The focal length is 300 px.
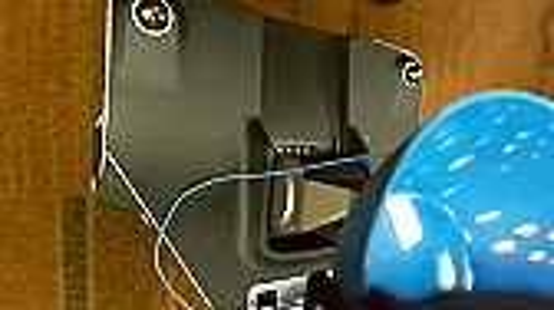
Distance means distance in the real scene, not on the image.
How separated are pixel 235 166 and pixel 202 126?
7.9cm

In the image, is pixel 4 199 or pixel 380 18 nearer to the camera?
pixel 4 199

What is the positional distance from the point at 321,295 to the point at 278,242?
310mm

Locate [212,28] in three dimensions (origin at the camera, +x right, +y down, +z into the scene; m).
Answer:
(-0.101, -0.200, 0.470)

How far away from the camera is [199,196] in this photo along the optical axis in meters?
0.445

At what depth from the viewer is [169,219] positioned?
0.430m

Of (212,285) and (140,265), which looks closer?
(212,285)

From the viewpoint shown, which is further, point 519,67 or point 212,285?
point 519,67

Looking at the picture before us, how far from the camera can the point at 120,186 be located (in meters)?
0.416

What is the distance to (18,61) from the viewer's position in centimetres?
57.9

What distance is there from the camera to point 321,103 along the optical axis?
599 mm

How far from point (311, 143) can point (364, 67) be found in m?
0.200

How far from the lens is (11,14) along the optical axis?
56.8 centimetres

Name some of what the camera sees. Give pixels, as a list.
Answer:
- bright blue bowl (486, 199)

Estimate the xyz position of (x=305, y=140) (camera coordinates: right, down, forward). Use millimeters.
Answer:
(53, -28, 562)

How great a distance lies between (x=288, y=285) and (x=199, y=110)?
315 mm

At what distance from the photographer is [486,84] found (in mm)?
1315

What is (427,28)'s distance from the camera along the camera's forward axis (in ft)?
3.596
